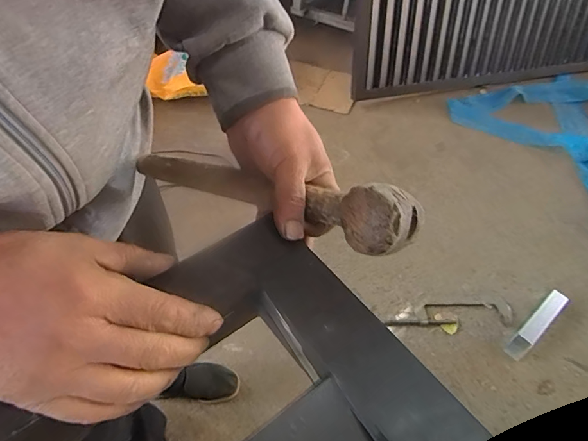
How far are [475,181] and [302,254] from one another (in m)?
1.739

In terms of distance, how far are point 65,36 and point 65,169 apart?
0.234ft

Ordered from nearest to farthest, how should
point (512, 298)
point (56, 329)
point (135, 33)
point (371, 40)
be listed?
point (56, 329)
point (135, 33)
point (512, 298)
point (371, 40)

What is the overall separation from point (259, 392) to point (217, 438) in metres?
0.156

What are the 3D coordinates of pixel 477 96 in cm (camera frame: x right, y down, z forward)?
(99.8, -67.6, 219.0)

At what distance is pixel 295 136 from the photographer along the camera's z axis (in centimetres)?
32.1

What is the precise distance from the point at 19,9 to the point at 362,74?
2.008m

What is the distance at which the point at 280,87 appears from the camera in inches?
12.82

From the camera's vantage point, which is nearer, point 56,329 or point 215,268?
point 56,329

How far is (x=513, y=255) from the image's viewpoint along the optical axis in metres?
1.531

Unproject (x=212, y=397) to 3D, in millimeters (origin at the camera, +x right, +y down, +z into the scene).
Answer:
(-218, 471, 1071)

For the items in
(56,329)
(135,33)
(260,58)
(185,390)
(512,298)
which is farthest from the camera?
(512,298)

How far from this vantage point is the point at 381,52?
202.2cm

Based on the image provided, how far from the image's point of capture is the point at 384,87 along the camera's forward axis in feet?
6.915

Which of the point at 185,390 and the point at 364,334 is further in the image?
the point at 185,390

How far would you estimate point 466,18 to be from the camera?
2.132 metres

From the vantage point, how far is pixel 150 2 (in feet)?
0.798

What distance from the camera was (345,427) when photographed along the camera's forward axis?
242 mm

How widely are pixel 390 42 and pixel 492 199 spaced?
93.9 centimetres

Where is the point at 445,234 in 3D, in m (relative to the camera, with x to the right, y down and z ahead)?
(0.601, 0.055, 1.599)

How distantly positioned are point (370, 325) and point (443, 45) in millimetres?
2213

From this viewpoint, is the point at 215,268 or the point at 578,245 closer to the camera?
the point at 215,268

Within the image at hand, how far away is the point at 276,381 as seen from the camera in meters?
1.163
